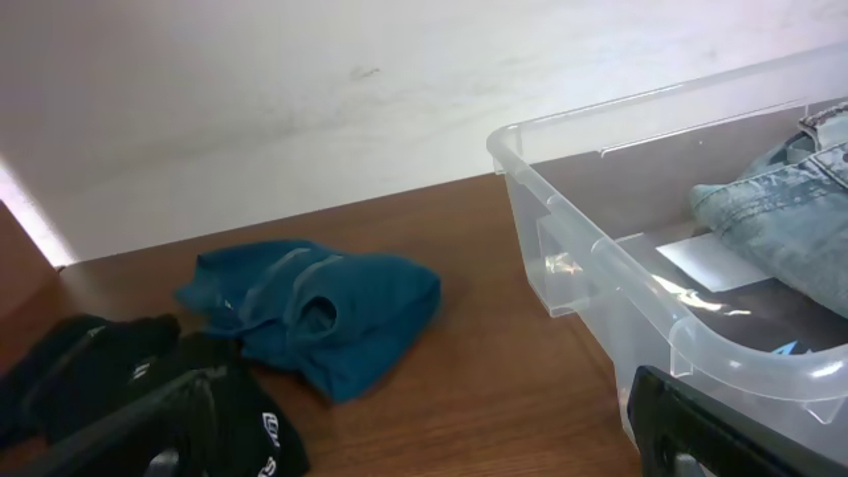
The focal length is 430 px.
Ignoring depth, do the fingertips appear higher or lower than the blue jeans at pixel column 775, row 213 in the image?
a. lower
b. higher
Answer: a
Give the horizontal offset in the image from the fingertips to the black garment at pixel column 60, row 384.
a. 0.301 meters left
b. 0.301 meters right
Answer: a
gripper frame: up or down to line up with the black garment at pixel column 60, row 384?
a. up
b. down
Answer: b
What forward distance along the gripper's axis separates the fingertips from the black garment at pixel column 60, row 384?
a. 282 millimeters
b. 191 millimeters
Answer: b
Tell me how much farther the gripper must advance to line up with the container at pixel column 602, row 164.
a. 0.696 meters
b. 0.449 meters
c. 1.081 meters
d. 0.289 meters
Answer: d
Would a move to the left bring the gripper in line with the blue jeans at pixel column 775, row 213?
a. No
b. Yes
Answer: a
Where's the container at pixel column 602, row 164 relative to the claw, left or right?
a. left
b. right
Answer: b
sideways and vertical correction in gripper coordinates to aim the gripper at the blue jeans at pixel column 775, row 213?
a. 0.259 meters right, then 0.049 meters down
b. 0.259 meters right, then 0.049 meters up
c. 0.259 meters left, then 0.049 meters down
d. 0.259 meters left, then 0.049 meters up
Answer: a
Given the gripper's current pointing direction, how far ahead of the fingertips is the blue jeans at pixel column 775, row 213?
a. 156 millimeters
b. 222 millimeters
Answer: b
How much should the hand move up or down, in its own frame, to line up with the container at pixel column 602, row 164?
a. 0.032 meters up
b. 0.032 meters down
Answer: b
